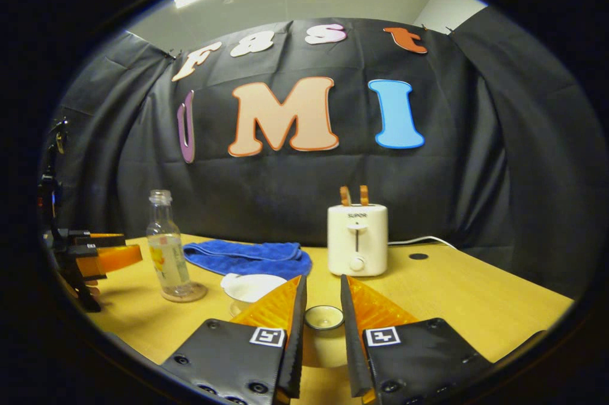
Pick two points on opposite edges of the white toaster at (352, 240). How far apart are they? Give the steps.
Actual size ~ 12.9 cm
Edge pixels: (327, 240), (387, 240)
Size in pixels = 387 - 327 = 60 px
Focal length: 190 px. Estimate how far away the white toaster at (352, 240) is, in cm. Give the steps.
Distance from the camera = focal length * actual size / size in pixels = 190 * 12.9 / 60 = 40.9 cm
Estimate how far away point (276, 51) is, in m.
0.61
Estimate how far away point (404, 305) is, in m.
0.25
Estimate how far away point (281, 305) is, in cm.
9.3
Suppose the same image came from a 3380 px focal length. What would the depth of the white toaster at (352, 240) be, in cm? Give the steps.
Distance from the camera = focal length * actual size / size in pixels = 3380 * 12.9 / 60 = 726.7 cm
